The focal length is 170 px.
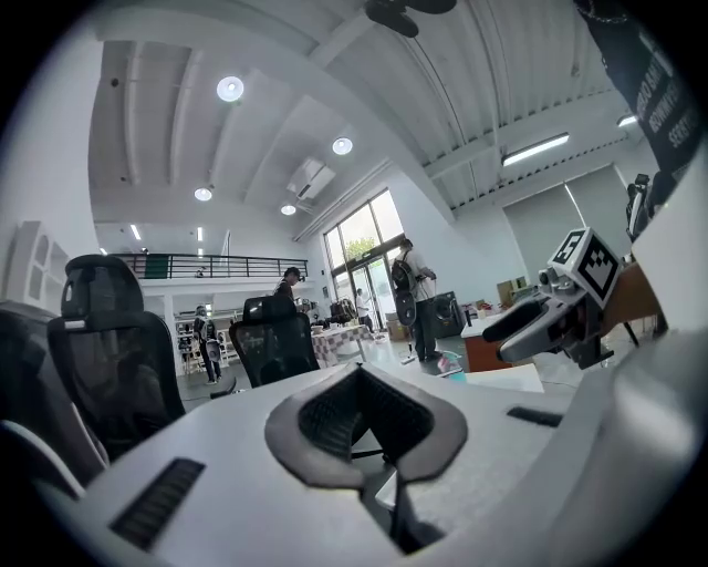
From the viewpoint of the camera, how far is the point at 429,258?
403.9 centimetres

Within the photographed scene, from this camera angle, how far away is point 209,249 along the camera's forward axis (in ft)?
15.577

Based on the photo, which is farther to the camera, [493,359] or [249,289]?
[249,289]

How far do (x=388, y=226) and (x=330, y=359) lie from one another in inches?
175.53

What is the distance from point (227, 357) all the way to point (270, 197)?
5.959 m

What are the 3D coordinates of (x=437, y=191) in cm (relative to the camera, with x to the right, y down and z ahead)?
(127.4, -143.1, 229.6)

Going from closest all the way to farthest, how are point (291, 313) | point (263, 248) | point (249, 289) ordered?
1. point (291, 313)
2. point (249, 289)
3. point (263, 248)

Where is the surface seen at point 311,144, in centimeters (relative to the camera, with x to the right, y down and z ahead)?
(-133.0, -406.8, 404.7)

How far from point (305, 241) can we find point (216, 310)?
454.1 centimetres

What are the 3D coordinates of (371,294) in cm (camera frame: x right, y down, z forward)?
(48.6, 40.1, 548.3)

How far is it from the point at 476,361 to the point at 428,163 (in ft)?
8.380

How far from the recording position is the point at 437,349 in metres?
2.582

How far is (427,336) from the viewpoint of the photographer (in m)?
2.181

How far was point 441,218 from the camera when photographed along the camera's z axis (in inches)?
149.79

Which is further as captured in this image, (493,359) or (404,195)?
(404,195)

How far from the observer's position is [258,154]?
4.002m

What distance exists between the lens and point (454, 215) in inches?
141.46

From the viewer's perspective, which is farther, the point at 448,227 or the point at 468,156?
the point at 448,227

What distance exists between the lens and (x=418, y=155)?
1.840 m

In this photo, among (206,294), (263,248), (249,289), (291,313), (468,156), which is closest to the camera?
(291,313)

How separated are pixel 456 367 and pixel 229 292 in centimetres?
651.9

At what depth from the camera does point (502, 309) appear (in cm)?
262.5

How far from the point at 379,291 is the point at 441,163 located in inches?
158.06
